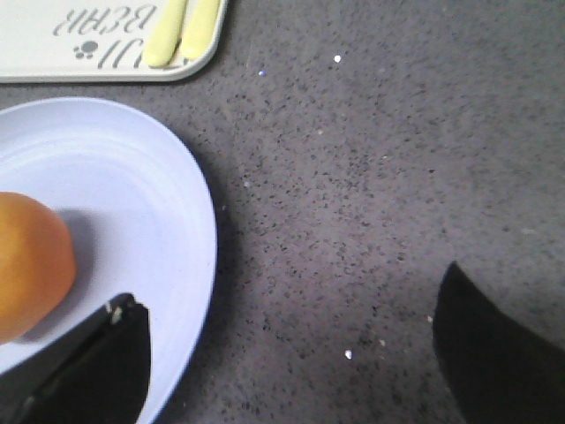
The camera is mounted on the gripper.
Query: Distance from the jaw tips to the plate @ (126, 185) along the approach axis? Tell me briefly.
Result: Looks like 154 mm.
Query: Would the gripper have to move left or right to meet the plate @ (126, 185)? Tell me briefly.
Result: Left, I think.
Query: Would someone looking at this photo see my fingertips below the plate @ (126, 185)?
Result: Yes.
